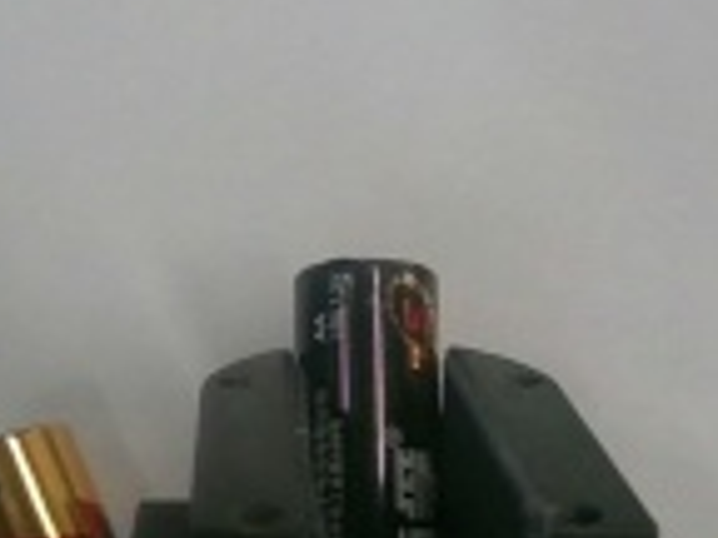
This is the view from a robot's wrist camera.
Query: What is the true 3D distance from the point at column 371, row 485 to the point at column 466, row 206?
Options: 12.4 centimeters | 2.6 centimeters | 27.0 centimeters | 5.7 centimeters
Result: 5.7 centimeters
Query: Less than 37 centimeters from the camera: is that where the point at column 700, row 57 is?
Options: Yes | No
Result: Yes
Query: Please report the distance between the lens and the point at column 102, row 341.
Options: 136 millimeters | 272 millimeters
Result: 136 millimeters
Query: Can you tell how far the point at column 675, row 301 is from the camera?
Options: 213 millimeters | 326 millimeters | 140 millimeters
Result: 140 millimeters
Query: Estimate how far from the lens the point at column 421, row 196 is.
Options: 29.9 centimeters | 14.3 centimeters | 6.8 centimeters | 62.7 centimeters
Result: 14.3 centimeters
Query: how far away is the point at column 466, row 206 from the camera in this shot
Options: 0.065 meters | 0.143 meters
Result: 0.143 meters
